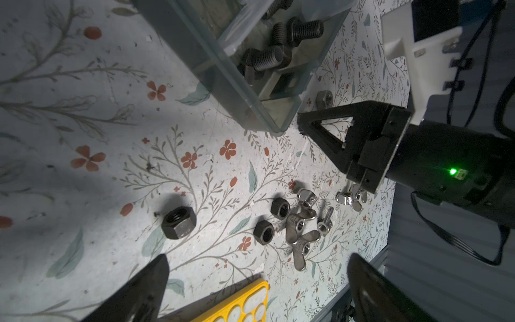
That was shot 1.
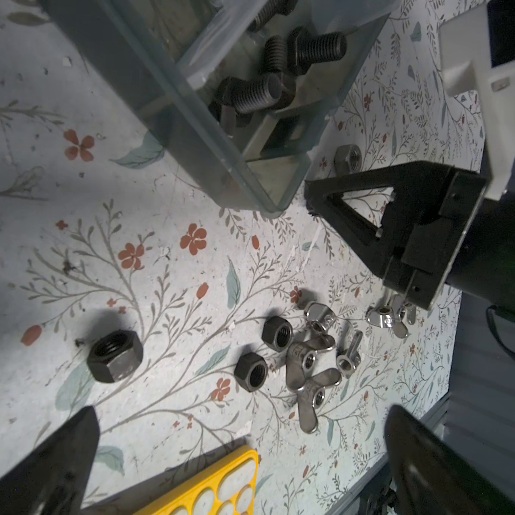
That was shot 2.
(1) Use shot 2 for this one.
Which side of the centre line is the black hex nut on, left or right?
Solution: Left
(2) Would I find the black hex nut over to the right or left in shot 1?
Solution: Left
